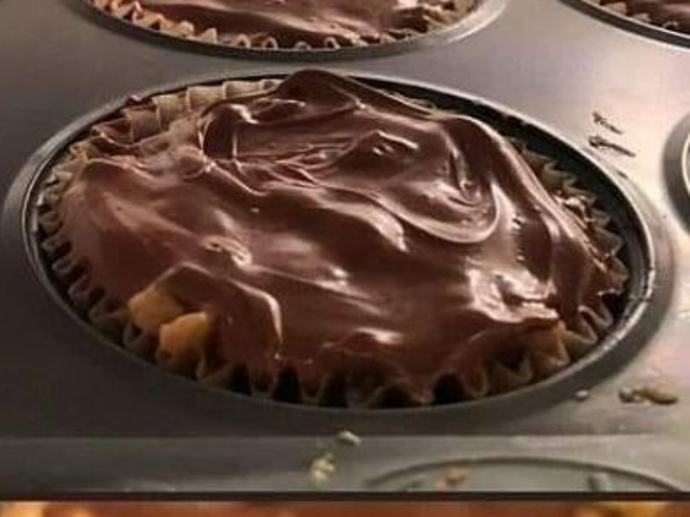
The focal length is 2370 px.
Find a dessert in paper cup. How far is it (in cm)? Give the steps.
Position in the image: (329, 246)
Edge pixels: (43, 203), (625, 283)
Size in pixels = sqrt((625 - 43)^2 + (283 - 203)^2) = 587 px
Physical size ≈ 7.0 cm
Distance = focal length * physical size / size in pixels = 2370 * 7.0 / 587 = 28.3 cm
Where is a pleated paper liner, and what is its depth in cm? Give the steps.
Position in the image: (191, 329)
Edge pixels: (43, 254), (604, 334)
Size in pixels = sqrt((604 - 43)^2 + (334 - 254)^2) = 567 px
Physical size ≈ 6.4 cm
Distance = focal length * physical size / size in pixels = 2370 * 6.4 / 567 = 26.8 cm
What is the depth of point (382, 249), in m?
0.279
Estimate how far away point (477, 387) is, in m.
0.266
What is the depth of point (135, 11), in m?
0.350
